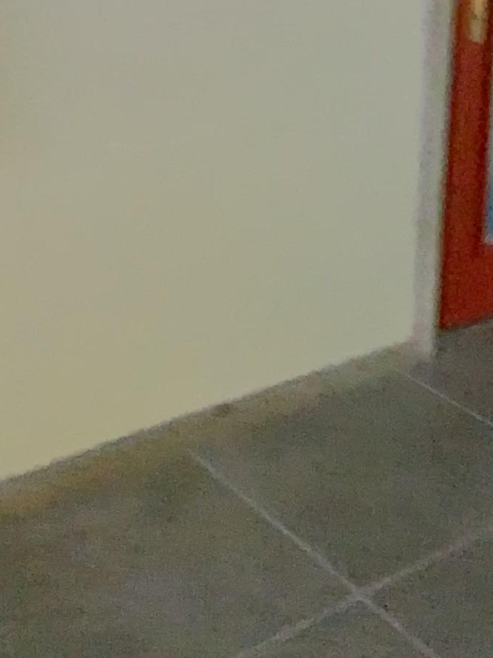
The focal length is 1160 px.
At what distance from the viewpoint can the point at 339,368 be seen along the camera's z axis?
10.2ft

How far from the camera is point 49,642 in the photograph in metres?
2.21

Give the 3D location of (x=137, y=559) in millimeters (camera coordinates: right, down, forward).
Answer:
(-219, 461, 2424)

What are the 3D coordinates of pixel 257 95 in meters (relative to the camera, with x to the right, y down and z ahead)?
(0.02, -0.54, 2.63)

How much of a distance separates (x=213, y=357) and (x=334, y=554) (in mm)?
620

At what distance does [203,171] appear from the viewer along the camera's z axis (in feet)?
8.60

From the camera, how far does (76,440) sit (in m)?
2.68

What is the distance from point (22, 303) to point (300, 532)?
2.49 ft

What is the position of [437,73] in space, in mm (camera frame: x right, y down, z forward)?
(512, -681, 3030)

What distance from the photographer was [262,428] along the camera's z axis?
9.43 ft

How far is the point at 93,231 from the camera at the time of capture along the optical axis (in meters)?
2.50

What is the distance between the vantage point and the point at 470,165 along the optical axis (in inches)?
127

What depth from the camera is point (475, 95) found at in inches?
123

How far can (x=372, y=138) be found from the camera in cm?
290
